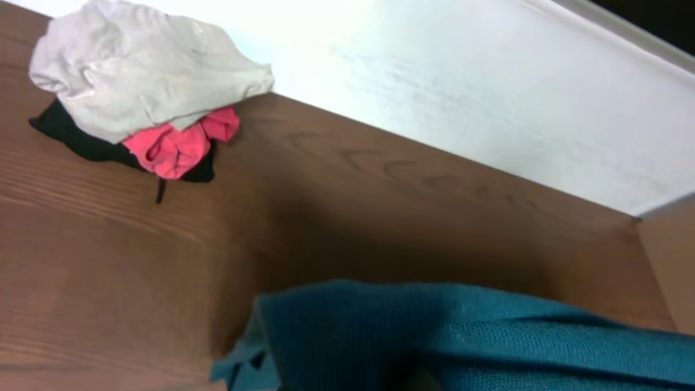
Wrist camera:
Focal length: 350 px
Query: Work out how far point (505, 167) is from the camera's viewpoint.
A. 134.2cm
B. 87.5cm
C. 315.1cm
D. 205.6cm
Result: B. 87.5cm
Query: Is point (135, 89) or is point (671, 128) the farther one from the camera?
A. point (135, 89)
B. point (671, 128)
Result: B. point (671, 128)
Query: Which is further into the scene, point (620, 154) or point (71, 216)?
A. point (71, 216)
B. point (620, 154)
Result: B. point (620, 154)
Query: Point (14, 98) is how far from the camera?
A. 13.4cm
B. 33.6cm
C. 21.3cm
D. 53.3cm
Result: D. 53.3cm
Query: How far is point (608, 198) from where the picture was taken?
A. 94.8cm
B. 20.3cm
C. 56.7cm
D. 33.9cm
Result: A. 94.8cm
